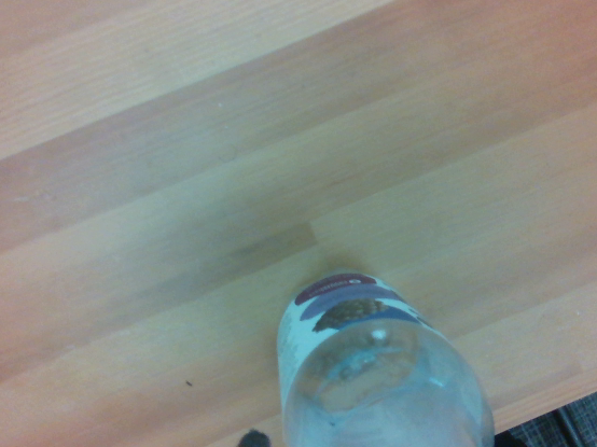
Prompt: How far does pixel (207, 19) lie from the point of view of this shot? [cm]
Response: Estimated at 32.4cm.

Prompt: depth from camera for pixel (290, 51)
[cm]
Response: Maybe 32.8cm.

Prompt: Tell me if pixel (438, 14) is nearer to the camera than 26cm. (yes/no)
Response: no

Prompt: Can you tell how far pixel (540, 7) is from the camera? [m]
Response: It's roughly 0.336m from the lens.

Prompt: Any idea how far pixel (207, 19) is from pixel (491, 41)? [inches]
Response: Around 5.7in.

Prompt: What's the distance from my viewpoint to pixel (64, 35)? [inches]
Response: 12.6in or so.

